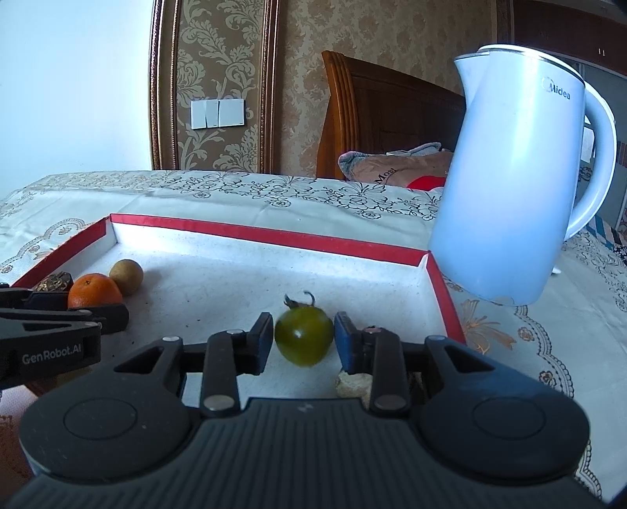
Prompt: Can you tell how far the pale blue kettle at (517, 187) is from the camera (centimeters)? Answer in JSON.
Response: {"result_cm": 19.3}

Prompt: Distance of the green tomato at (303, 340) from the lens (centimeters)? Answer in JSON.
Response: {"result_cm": 13.1}

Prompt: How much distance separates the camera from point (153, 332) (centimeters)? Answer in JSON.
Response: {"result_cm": 17.6}

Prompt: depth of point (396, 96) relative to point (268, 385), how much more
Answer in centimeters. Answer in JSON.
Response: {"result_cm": 100.4}

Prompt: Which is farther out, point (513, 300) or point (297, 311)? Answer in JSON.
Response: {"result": "point (513, 300)"}

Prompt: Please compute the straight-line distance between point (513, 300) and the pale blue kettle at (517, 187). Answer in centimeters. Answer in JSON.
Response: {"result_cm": 10.4}

